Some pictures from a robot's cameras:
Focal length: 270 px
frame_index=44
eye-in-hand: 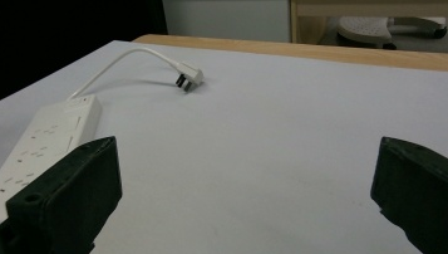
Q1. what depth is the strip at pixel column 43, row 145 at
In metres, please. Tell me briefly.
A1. The strip at pixel column 43, row 145 sits about 0.318 m away.

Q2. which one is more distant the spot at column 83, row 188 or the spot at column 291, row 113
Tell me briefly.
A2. The spot at column 291, row 113, I'd say.

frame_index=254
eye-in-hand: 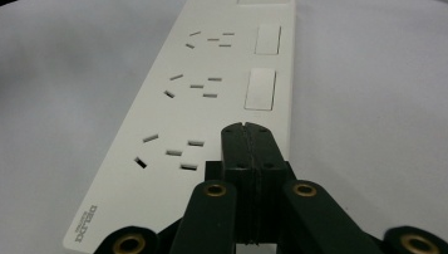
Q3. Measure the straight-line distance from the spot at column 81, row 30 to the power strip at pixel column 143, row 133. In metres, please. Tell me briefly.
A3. Roughly 0.183 m.

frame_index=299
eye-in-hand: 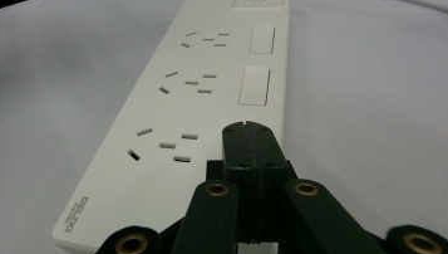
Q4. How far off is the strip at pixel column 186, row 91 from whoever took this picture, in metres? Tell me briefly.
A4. 0.148 m or so.

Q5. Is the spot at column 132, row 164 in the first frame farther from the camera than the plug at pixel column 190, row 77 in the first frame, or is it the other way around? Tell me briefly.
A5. The plug at pixel column 190, row 77 in the first frame is farther.

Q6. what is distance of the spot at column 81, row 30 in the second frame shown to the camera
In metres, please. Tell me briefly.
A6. It's 0.257 m away.

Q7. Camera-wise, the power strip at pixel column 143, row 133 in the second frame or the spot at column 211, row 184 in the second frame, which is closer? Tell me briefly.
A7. That would be the spot at column 211, row 184 in the second frame.

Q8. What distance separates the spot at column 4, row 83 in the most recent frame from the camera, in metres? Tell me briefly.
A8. The depth is 0.215 m.

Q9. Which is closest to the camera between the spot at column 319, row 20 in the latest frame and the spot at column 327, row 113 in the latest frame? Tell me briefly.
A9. Going with the spot at column 327, row 113 in the latest frame.

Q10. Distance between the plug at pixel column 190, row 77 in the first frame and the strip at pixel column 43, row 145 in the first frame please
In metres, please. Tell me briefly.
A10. Straight line: 0.204 m.

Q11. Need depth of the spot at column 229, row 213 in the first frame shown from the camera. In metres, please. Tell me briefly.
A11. Estimated at 0.229 m.

